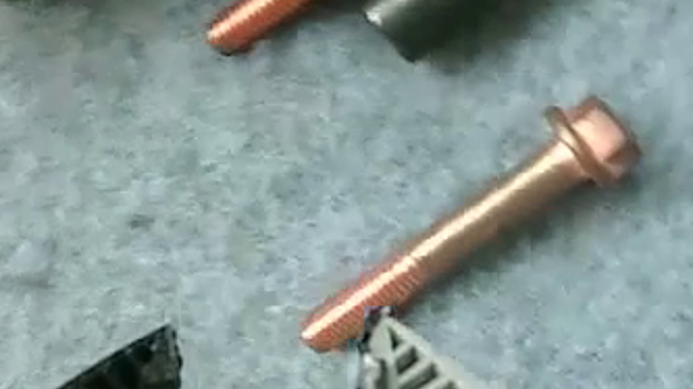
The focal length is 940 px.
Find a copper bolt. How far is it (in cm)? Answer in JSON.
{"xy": [594, 148], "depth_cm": 16.7}
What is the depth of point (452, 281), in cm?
19.2
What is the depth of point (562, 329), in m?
0.19
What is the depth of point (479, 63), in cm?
18.6
